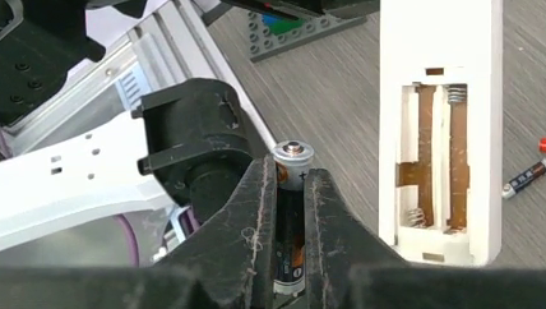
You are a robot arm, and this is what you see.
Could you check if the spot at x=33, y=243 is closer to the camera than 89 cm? Yes.
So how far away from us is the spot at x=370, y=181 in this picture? ~46.2 cm.
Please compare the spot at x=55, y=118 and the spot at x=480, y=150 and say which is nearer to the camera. The spot at x=480, y=150.
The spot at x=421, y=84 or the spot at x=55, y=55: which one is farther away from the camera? The spot at x=55, y=55.
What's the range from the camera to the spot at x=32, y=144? ~67.5 cm.
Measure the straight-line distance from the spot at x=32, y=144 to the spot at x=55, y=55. ~45.6 cm.
